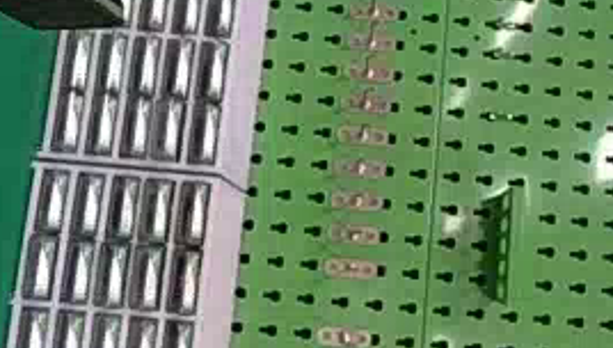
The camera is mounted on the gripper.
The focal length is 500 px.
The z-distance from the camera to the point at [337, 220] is seventy-three centimetres.
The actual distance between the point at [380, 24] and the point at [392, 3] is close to four centimetres.
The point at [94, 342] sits fifty-eight centimetres from the camera.
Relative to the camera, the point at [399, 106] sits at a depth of seventy-six centimetres.
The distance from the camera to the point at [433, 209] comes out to seventy-two centimetres.
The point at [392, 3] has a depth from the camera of seventy-nine centimetres.
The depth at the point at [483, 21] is seventy-seven centimetres.
